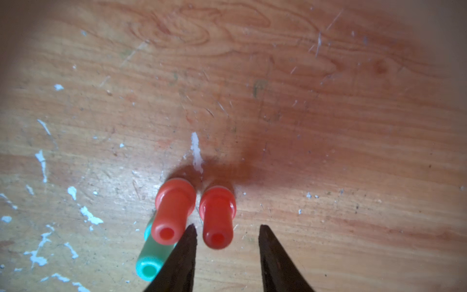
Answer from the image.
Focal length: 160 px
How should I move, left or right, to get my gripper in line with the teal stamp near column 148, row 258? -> left
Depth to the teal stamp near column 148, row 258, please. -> 9.2 centimeters
